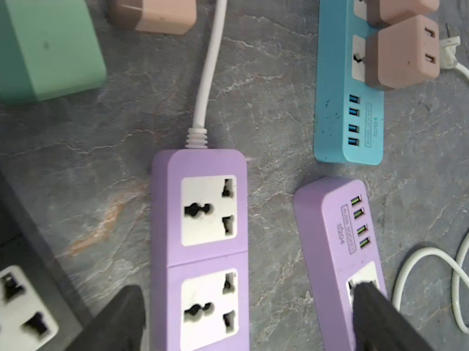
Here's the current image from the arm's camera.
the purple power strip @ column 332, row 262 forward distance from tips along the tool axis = 9.0 cm
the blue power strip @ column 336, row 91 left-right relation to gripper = right
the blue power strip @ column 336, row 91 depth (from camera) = 23.7 cm
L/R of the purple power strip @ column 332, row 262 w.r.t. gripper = right
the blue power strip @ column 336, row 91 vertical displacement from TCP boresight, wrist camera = up: 0.8 cm
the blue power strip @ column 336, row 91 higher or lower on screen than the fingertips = higher
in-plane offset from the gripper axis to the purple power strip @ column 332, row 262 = right: 6.5 cm and down: 8.5 cm
